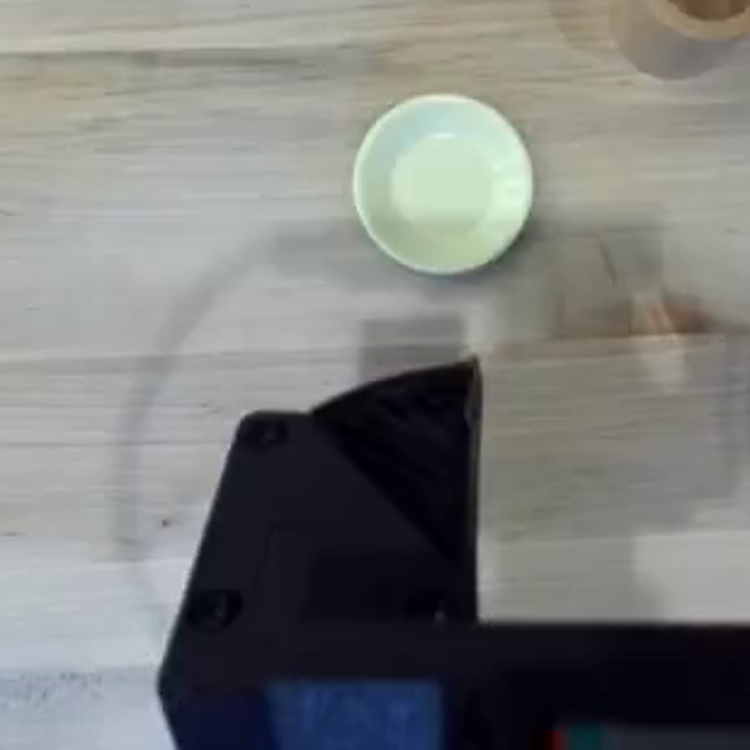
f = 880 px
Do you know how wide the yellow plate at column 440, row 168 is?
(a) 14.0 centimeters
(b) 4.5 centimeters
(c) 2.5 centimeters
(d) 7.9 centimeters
d

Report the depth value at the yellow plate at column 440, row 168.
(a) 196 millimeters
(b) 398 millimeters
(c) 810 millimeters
b

